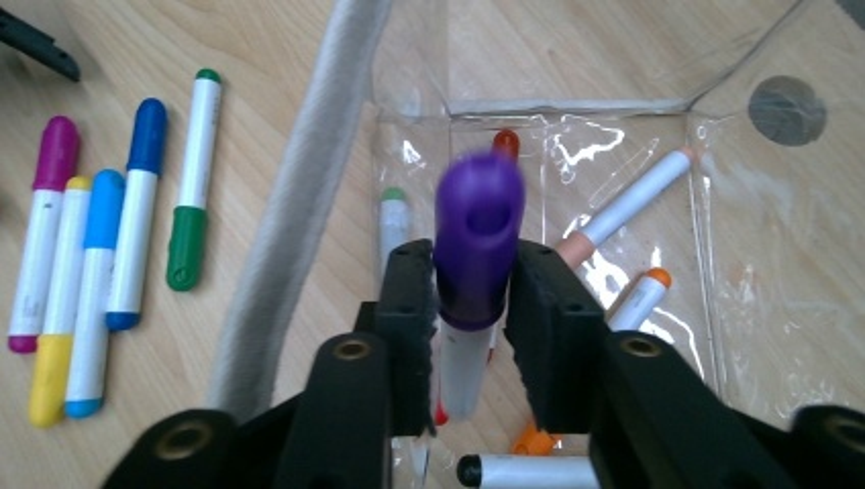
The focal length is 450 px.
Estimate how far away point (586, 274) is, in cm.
25.9
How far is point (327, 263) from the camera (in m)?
0.257
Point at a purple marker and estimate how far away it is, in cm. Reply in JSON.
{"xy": [472, 302], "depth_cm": 10.9}
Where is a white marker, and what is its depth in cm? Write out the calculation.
Position in the image: (151, 121)
Edge pixels: (121, 328), (153, 98)
Apparent size = √((153 − 121)² + (328 − 98)²) = 232 px
Physical size ≈ 13.3 cm
Depth = focal length × physical size / apparent size = 450 × 13.3 / 232 = 25.8 cm
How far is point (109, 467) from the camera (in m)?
0.233
